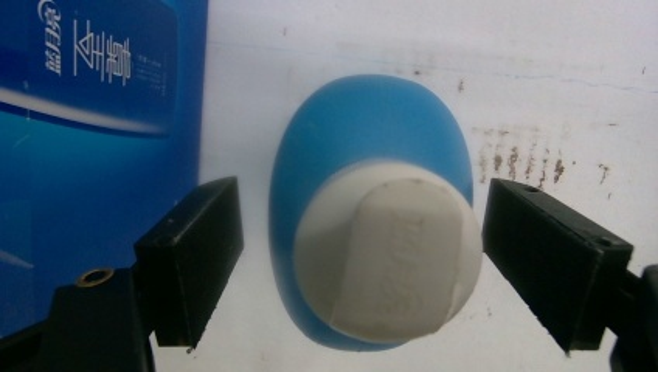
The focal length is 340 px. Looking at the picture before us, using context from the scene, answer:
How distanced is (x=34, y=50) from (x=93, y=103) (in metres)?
0.028

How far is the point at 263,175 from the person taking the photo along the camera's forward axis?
243mm

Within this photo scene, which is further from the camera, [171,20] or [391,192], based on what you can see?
[171,20]

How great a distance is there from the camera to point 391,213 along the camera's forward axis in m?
0.048

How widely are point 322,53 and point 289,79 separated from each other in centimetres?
2.8

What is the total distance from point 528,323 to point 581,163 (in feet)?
0.423

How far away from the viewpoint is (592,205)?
0.246 metres

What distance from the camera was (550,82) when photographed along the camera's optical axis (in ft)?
0.755

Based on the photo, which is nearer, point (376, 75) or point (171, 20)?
point (171, 20)

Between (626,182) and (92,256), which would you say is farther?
(626,182)

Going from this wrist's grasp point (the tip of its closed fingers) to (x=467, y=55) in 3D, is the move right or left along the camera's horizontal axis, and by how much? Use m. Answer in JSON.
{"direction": "right", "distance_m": 0.084}

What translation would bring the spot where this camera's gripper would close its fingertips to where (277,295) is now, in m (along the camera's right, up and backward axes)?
(-0.050, -0.077, -0.147)

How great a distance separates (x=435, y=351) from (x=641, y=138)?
21.7cm

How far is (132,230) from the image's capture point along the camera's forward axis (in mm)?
163

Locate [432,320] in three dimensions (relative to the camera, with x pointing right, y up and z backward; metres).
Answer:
(0.016, -0.021, -0.052)

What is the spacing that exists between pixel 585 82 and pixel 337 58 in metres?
0.172

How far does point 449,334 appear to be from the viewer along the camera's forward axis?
0.265m

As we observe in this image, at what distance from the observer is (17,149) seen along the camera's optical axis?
9.7 cm

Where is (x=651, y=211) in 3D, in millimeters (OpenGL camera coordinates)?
(236, -19, -246)

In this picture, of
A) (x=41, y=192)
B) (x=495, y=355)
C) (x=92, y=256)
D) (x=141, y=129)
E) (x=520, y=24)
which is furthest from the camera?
(x=495, y=355)

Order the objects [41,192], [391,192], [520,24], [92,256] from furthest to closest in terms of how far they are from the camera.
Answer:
1. [520,24]
2. [92,256]
3. [41,192]
4. [391,192]

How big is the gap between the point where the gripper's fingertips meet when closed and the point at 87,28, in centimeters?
11.4

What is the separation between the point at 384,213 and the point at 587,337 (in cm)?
6.1

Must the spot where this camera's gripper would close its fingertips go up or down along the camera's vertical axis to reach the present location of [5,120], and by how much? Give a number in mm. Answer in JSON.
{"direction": "up", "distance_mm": 26}

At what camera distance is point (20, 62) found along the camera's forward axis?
0.095 metres

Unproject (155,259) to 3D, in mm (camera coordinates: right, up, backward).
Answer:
(-35, -15, -69)

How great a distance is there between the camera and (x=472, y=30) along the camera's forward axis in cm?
22.4
